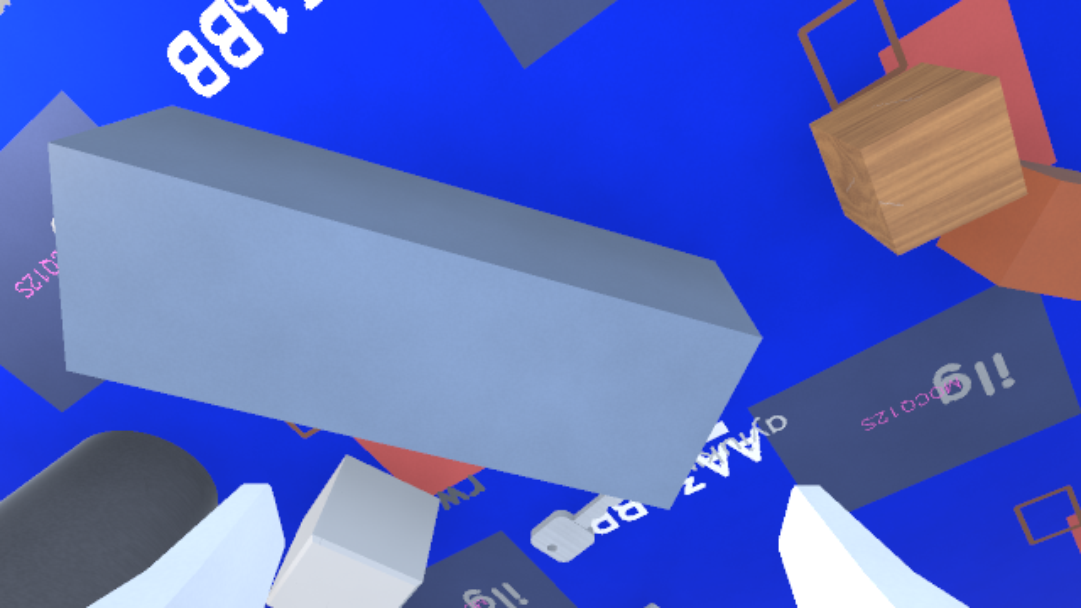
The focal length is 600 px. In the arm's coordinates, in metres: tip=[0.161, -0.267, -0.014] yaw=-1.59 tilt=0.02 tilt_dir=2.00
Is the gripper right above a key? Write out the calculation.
Key: pixel (570, 529)
Where the gripper would land: (535, 416)
Gap right in the picture ≈ 0.013 m
Gap up in the picture ≈ -0.086 m
Picture right, in the arm's axes = (cos(yaw), sin(yaw)) = (cos(-1.59), sin(-1.59)) = (-0.019, -1.000)
Picture up, in the arm's axes = (-sin(yaw), cos(yaw)) = (1.000, -0.019)
Move = gap right * picture right + gap up * picture up = 0.013 * (-0.019, -1.000) + (-0.086) * (1.000, -0.019) = (-0.086, -0.011) m
New position = tip + move = (0.161, -0.267) + (-0.086, -0.011) = (0.075, -0.278) m
Distance to move = sqrt((-0.086)^2 + (-0.011)^2) = 0.087 m
Lined up (within 0.02 m)? 0.087 >= 0.02, so no
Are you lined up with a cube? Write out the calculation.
Cube: pixel (358, 542)
Where the gripper would land: (535, 416)
Gap right in the picture ≈ -0.057 m
Gap up in the picture ≈ -0.060 m
Picture right, in the arm's axes = (cos(yaw), sin(yaw)) = (cos(-1.59), sin(-1.59)) = (-0.019, -1.000)
Picture up, in the arm's axes = (-sin(yaw), cos(yaw)) = (1.000, -0.019)
Move = gap right * picture right + gap up * picture up = -0.057 * (-0.019, -1.000) + (-0.060) * (1.000, -0.019) = (-0.059, 0.058) m
New position = tip + move = (0.161, -0.267) + (-0.059, 0.058) = (0.102, -0.209) m
Distance to move = sqrt((-0.059)^2 + 0.058^2) = 0.083 m
Lined up (within 0.02 m)? 0.083 >= 0.02, so no
